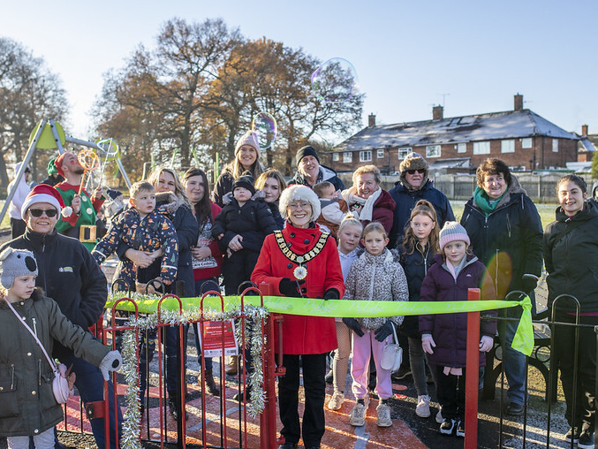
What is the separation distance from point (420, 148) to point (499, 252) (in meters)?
56.1

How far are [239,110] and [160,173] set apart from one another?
28462mm

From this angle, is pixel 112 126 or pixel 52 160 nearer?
pixel 52 160

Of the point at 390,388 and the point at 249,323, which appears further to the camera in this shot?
the point at 390,388

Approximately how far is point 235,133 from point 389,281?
29324 millimetres

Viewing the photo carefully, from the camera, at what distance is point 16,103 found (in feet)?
128

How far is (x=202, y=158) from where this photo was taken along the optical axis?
33368mm

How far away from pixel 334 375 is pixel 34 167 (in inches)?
1598

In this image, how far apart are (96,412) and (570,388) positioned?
3.65 m

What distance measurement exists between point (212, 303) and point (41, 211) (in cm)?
129

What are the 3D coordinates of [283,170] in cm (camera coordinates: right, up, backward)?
(-102, 371, -3613)

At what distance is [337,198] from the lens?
19.0 ft

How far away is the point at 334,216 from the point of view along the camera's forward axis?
552cm

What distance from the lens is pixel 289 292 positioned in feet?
12.3

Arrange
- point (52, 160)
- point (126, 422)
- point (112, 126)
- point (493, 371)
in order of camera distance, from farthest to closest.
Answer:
point (112, 126), point (52, 160), point (493, 371), point (126, 422)

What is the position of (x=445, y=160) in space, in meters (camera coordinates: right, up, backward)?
(15.74, 6.88, -56.77)

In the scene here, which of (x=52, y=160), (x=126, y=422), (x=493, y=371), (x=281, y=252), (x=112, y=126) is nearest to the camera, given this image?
(x=126, y=422)

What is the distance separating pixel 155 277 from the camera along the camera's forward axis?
4.43m

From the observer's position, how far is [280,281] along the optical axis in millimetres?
3748

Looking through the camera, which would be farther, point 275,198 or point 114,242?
point 275,198

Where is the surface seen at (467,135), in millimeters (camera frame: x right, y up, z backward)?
(18193, 9574, -57009)

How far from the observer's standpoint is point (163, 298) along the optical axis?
3.34m

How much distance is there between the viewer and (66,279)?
358 cm
